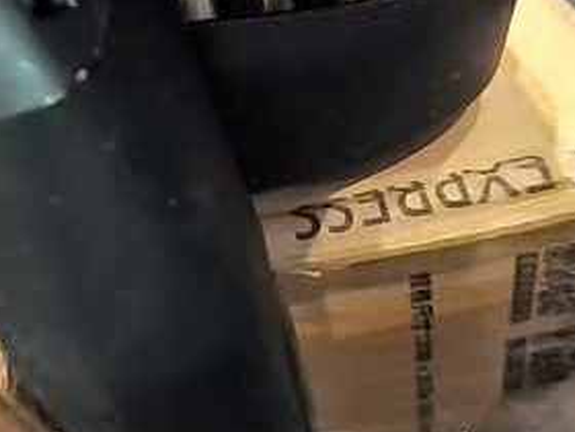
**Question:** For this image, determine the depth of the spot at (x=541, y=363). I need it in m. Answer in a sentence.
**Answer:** The camera sees the spot at (x=541, y=363) at a depth of 0.168 m.

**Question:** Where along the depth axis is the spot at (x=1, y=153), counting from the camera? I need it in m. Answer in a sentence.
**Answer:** In this image, the depth of the spot at (x=1, y=153) is roughly 0.063 m.

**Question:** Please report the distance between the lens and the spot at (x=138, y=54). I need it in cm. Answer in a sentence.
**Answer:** The spot at (x=138, y=54) sits 6.6 cm from the camera.

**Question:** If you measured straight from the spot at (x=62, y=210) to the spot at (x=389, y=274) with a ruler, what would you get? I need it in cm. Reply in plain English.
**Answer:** Straight-line distance, the spot at (x=62, y=210) to the spot at (x=389, y=274): 8.1 cm.

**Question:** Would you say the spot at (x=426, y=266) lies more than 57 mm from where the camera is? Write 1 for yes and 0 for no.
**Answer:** 1

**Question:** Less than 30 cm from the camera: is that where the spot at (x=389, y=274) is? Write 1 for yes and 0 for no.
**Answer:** 1

